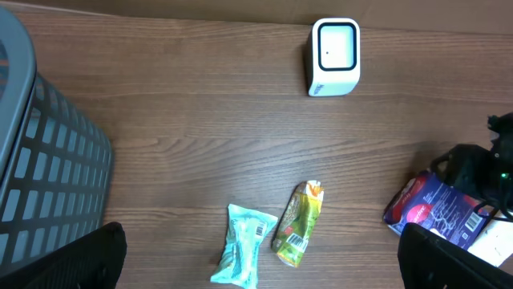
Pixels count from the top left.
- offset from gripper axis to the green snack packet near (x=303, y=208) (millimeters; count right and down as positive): (+74, +210)
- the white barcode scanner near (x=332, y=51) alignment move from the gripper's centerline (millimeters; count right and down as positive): (+132, -18)
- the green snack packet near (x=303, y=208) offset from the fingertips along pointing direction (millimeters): 270
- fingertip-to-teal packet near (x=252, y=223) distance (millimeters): 350
